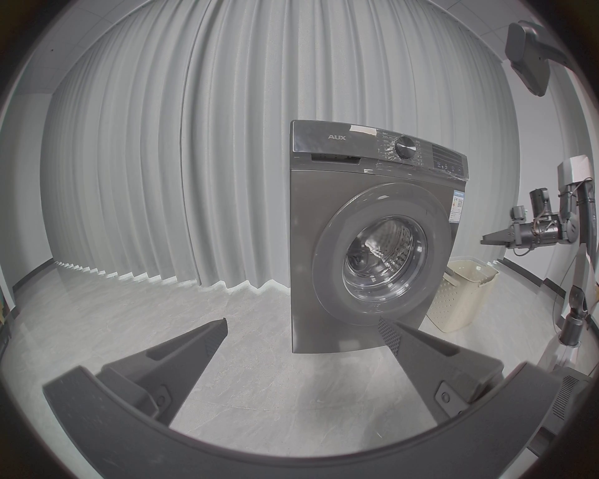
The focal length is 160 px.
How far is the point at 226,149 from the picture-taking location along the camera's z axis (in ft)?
2.66

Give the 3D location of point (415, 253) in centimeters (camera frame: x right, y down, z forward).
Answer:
(41.6, 4.9, 49.7)

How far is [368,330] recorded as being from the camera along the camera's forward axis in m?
0.57

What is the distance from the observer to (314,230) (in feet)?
1.40

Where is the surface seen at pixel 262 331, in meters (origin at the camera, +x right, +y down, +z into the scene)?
(-0.179, 0.468, 0.743)

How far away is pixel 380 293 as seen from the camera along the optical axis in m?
0.55

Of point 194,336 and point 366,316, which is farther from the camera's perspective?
point 366,316

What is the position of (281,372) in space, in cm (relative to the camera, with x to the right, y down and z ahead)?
(-6.8, 54.1, 54.1)

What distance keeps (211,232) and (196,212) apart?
6.30 inches

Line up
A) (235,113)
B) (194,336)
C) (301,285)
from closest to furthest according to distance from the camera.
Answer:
(194,336) < (301,285) < (235,113)

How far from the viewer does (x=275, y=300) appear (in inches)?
38.51

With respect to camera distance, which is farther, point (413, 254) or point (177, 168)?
point (177, 168)

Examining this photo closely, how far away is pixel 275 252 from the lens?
40.27 inches

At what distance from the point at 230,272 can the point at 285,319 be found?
501 millimetres

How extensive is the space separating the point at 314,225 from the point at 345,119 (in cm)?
76.2

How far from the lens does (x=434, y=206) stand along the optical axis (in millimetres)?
406

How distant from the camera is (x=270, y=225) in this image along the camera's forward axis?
3.157ft

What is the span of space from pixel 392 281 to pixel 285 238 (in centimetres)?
62.4

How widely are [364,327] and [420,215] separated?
459 mm

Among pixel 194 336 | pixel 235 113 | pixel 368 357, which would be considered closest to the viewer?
pixel 194 336

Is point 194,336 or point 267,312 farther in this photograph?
point 267,312

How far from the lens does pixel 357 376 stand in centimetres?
51.0

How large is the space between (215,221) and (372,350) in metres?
1.09
